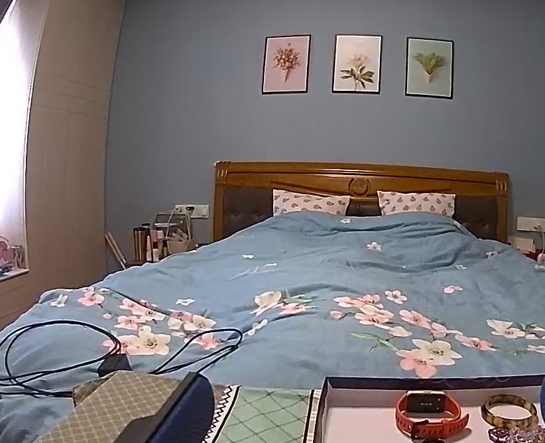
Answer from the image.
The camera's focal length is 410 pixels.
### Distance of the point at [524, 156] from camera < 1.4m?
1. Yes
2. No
2.

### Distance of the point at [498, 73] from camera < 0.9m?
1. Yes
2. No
2.

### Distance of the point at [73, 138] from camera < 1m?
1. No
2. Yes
1.

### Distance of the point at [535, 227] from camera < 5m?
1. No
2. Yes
2.

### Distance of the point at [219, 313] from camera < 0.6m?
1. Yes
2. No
2.

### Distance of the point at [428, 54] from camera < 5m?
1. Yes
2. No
1.

